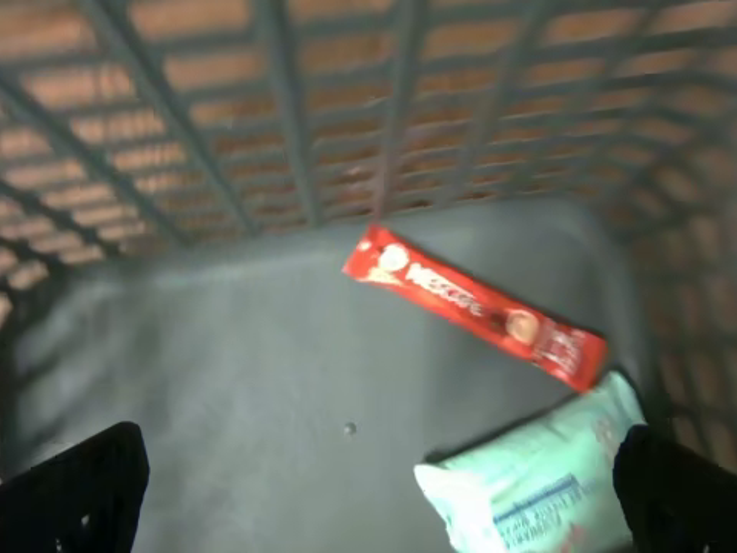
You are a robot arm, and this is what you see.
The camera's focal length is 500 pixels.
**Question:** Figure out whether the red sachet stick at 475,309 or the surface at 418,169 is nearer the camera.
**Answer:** the surface at 418,169

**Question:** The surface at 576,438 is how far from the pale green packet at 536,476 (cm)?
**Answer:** Around 3.1 cm, point to point.

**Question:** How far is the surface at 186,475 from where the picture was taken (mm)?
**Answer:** That's 273 mm.

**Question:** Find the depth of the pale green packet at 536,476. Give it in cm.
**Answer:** Estimated at 25.6 cm.

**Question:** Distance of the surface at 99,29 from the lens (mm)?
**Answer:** The camera is 113 mm from the surface at 99,29.

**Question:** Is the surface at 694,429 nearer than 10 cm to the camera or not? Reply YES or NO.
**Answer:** NO.

